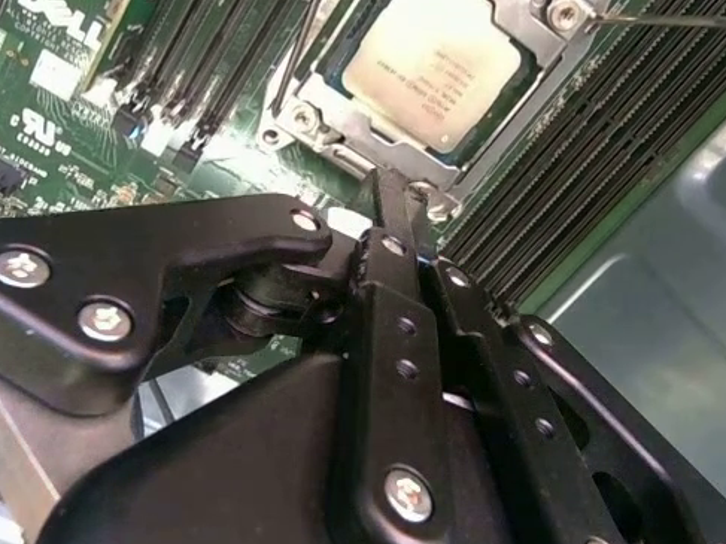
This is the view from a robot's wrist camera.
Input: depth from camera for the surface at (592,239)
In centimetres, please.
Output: 21.5
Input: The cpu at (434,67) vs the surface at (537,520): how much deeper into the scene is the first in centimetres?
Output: 10.4
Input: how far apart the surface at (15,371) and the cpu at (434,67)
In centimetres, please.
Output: 14.6
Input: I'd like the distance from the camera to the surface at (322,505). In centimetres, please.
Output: 6.6
